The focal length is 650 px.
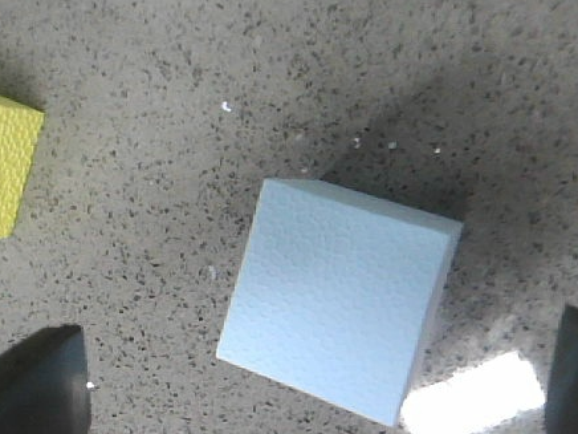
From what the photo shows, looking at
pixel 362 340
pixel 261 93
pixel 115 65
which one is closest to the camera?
pixel 362 340

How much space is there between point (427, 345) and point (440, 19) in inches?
4.84

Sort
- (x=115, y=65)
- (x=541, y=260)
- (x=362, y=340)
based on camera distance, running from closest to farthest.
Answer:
(x=362, y=340)
(x=541, y=260)
(x=115, y=65)

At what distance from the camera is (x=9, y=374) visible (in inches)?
3.24

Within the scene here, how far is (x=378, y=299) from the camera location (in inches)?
7.50

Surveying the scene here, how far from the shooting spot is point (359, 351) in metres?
0.193

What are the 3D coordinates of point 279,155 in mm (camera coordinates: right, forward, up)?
(-4, 263, 25)

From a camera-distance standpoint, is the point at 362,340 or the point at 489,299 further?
the point at 489,299

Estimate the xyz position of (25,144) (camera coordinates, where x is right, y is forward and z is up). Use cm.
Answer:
(-11.5, 29.2, 3.2)

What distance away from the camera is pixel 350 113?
0.830ft

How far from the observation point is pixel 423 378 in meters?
0.248

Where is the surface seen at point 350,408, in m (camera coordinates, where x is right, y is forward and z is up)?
(0.018, 0.194, -0.057)

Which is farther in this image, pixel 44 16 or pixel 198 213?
pixel 44 16

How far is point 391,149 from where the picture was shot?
24.8 centimetres

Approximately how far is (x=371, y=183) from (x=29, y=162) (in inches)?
6.16

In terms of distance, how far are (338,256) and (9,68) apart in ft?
0.638

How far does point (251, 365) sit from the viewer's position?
0.668 feet

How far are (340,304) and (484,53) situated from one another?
4.37 inches

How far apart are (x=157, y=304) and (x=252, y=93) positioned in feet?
0.325

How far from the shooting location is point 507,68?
234mm

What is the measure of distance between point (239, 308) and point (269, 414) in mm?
83

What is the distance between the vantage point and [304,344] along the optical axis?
19.8 cm

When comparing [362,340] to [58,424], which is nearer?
[58,424]
